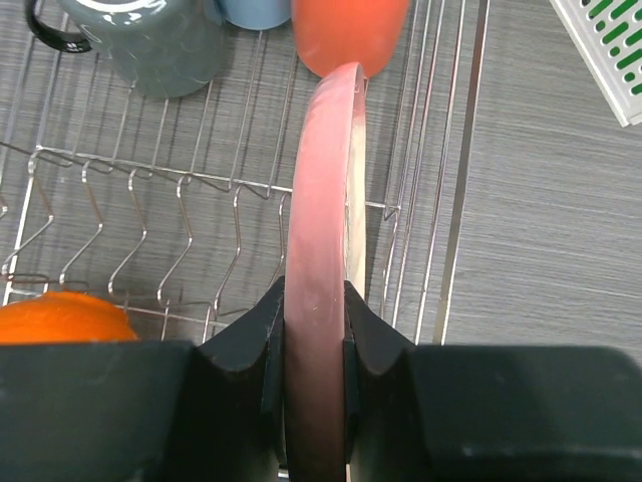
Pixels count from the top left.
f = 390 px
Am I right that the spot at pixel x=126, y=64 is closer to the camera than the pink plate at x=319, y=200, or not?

no

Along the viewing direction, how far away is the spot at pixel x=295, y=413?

9.0 centimetres

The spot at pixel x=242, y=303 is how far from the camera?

31.6 centimetres

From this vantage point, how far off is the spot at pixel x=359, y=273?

25.7 centimetres

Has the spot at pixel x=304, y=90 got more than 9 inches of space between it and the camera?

yes

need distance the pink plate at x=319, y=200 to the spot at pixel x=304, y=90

25.5 centimetres

